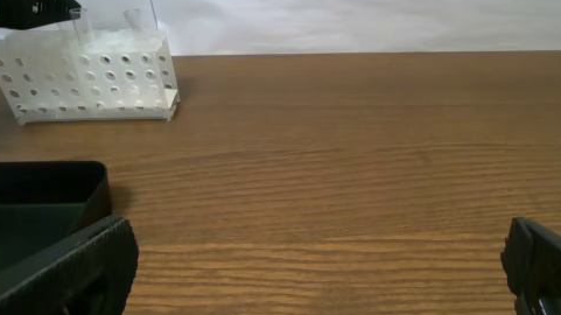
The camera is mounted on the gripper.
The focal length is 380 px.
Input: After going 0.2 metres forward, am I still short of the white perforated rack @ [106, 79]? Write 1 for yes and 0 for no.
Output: 1
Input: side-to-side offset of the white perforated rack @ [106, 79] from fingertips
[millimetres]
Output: Left by 259 millimetres
